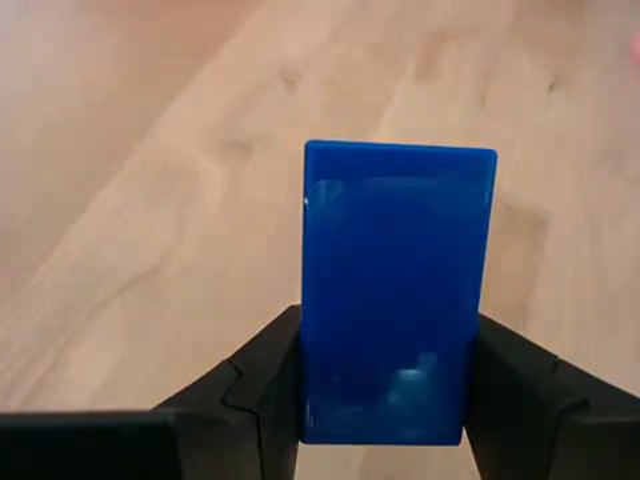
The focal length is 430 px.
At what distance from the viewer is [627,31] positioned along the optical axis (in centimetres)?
26.6

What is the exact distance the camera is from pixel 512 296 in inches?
7.05

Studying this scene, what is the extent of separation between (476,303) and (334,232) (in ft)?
0.102

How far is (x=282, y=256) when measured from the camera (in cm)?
17.7

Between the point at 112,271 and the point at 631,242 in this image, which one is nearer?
the point at 112,271

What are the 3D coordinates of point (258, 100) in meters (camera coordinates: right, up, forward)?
(-0.030, 0.068, 0.212)

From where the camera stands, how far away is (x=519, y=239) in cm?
19.2

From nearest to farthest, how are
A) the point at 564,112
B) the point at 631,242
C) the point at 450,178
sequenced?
the point at 450,178, the point at 631,242, the point at 564,112

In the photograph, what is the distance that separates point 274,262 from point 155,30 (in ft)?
0.475

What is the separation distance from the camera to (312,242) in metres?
0.083

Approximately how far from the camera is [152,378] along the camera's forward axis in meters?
0.152

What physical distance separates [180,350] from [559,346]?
0.487ft

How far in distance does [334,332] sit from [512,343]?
0.111 feet

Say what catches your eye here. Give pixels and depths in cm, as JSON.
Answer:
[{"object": "flat blue rectangle", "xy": [395, 294], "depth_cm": 8.2}]

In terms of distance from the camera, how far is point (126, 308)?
0.162m

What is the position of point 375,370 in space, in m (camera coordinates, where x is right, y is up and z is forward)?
(0.011, -0.025, 0.084)

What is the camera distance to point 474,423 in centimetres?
8.5

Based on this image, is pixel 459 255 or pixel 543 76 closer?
pixel 459 255
